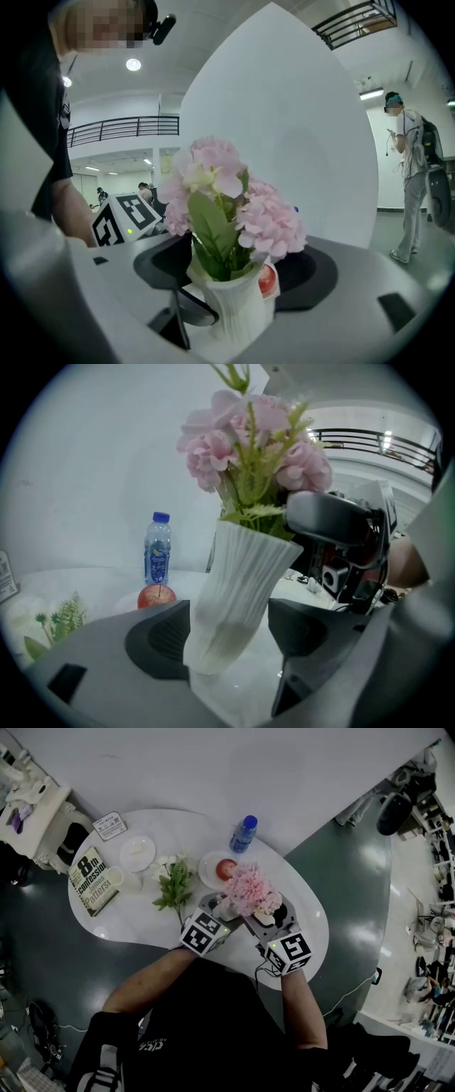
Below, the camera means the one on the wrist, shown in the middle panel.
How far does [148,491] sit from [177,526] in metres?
0.148

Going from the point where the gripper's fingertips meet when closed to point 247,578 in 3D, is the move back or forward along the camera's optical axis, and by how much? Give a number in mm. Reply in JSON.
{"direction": "back", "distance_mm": 42}

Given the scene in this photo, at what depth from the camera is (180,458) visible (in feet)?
0.862

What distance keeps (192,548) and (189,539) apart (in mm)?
42

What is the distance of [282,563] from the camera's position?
64 millimetres

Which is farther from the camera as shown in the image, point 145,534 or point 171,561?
point 171,561

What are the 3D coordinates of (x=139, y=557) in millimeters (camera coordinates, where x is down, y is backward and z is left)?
(37, -306, 308)

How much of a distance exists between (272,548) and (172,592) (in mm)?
221

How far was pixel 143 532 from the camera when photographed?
29.0 cm

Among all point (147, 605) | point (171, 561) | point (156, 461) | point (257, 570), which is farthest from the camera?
point (171, 561)

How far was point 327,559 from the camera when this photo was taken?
110 millimetres

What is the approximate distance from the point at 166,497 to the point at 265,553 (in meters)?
0.358

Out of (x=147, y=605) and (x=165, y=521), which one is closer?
(x=147, y=605)

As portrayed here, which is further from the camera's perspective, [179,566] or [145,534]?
[179,566]

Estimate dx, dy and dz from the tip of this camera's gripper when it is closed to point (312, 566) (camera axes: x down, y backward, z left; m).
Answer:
(-0.026, -0.018, -0.113)

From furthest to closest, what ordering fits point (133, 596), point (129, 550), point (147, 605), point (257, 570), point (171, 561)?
point (171, 561) > point (129, 550) > point (133, 596) > point (147, 605) > point (257, 570)

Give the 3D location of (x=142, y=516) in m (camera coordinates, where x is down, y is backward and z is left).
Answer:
(-0.095, -0.272, 0.267)

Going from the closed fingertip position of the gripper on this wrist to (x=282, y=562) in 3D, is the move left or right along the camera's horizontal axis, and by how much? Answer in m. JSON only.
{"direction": "right", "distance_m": 0.026}

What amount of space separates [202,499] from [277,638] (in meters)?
0.410

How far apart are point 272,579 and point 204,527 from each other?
381 mm

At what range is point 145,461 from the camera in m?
0.210

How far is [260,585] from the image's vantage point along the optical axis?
69mm

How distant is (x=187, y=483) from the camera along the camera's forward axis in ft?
1.024

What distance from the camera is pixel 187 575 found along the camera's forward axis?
0.388 m

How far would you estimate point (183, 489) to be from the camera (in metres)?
0.314

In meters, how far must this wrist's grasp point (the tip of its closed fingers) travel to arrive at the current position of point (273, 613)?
0.045

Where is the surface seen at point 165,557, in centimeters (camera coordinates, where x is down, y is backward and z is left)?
(2.6, -25.3, 16.5)
